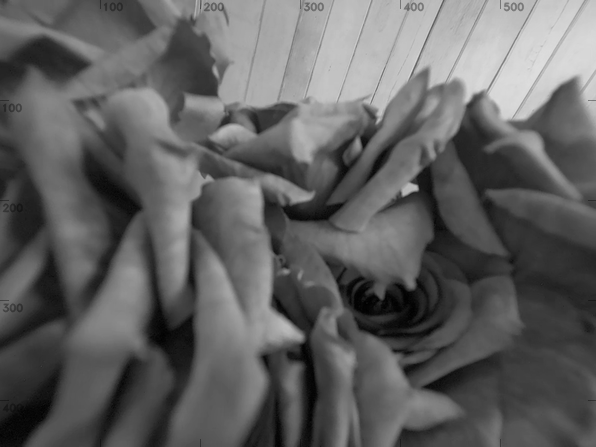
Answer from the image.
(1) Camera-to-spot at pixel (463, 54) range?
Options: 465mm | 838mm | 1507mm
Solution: 465mm
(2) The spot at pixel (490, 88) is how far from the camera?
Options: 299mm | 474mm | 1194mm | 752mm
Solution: 474mm
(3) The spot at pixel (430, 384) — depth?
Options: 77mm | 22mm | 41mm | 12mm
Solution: 77mm
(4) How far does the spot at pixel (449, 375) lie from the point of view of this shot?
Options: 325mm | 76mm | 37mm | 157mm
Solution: 76mm
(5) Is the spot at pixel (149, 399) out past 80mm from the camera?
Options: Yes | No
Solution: No
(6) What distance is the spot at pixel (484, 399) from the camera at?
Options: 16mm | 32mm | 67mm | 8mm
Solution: 67mm
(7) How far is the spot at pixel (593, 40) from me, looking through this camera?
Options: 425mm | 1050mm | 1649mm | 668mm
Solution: 425mm
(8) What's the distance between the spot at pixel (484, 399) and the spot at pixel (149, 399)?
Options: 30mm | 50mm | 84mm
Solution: 84mm
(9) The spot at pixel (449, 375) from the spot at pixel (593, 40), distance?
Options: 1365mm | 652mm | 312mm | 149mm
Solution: 652mm
